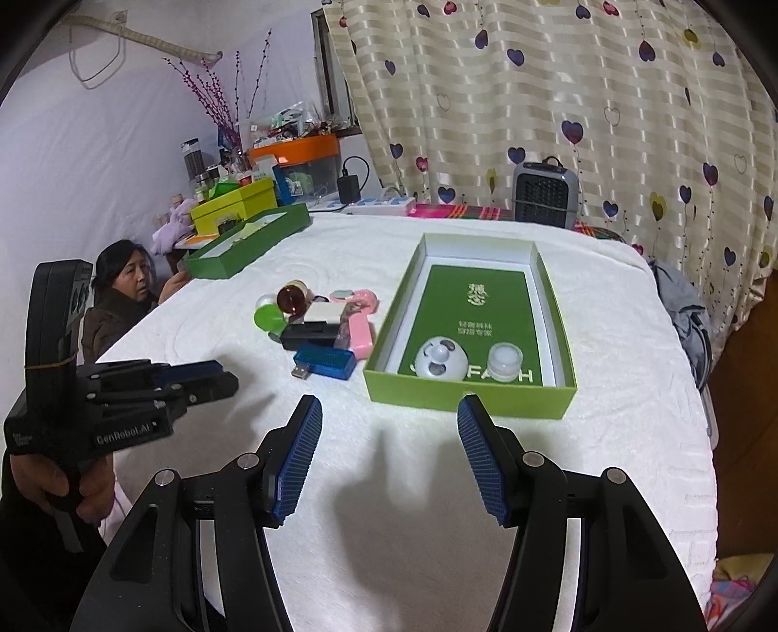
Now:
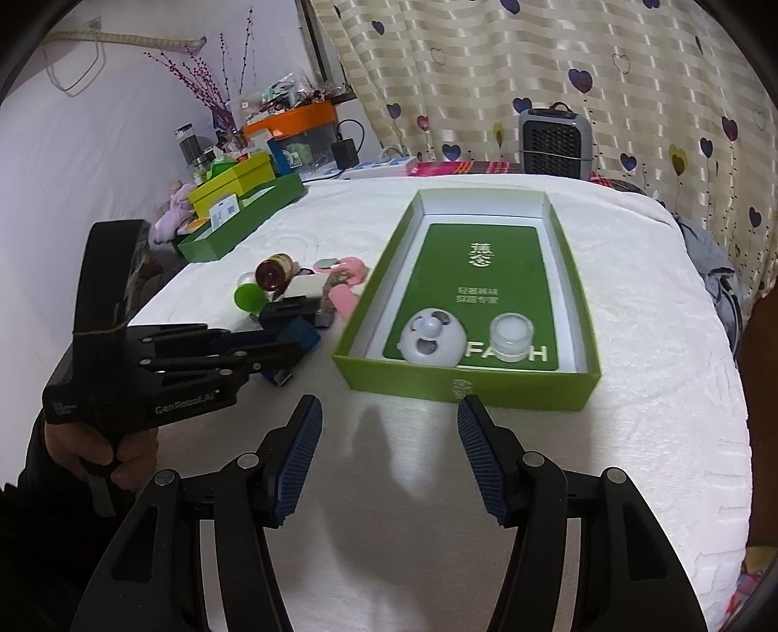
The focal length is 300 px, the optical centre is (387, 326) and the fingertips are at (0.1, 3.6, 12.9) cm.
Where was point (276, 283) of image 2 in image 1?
[297, 307]
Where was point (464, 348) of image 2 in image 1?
[466, 370]
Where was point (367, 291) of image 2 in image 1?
[387, 321]
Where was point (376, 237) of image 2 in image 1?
[385, 273]
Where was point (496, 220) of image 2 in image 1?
[490, 265]
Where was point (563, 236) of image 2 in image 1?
[548, 281]
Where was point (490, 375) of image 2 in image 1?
[488, 388]
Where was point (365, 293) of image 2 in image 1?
[385, 322]
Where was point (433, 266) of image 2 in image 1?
[436, 302]
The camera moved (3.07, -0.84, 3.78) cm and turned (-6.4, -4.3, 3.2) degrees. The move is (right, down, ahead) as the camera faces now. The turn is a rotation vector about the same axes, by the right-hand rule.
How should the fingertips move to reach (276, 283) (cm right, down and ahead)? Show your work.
Same point in image 1: (297, 307)
Lens distortion: small
Corrected for the turn = (297, 307) rotated by (6.4, 4.3, -3.2) degrees = (318, 278)
Shift in x = 318 - 276 = 42 px
Pixels from centre = 318 - 387 = -69 px
Depth = (focal length * move right - pixels from centre * move ahead) / shift = (300 * 3.07 - (-69) * 3.78) / 42 = (921 - (-260.82)) / 42 = 1181.82 / 42 = 28.1 cm
Right of the camera ~ -11.0 cm
Down from the camera ~ -4.2 cm
Offset = (right, down, depth) - fingertips = (-11.0, -4.2, 28.1) - (0.1, 3.6, 12.9) = (-11.1, -7.8, 15.2) cm
Between the fingers? no
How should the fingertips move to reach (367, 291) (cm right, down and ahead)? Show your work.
Same point in image 1: (387, 321)
Lens distortion: small
Corrected for the turn = (387, 321) rotated by (6.4, 4.3, -3.2) degrees = (408, 287)
Shift in x = 408 - 367 = 41 px
Pixels from centre = 408 - 387 = 21 px
Depth = (focal length * move right - pixels from centre * move ahead) / shift = (300 * 3.07 - 21 * 3.78) / 41 = (921 - 79.38) / 41 = 841.62 / 41 = 20.5 cm
Right of the camera = (x - centre x) * depth / focal length = (367 - 387) * 20.5 / 300 = -1.4 cm
Down from the camera = (y - centre y) * depth / focal length = (291 - 326) * 20.5 / 300 = -2.4 cm
Offset = (right, down, depth) - fingertips = (-1.4, -2.4, 20.5) - (0.1, 3.6, 12.9) = (-1.5, -6.0, 7.6) cm
Between the fingers? no
